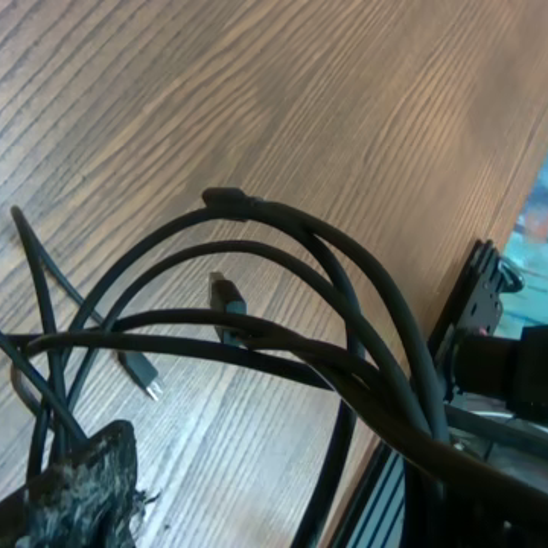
The small plug at pixel (x=134, y=364): left or right of the hand? Reply in plain English. Left, judging by the image.
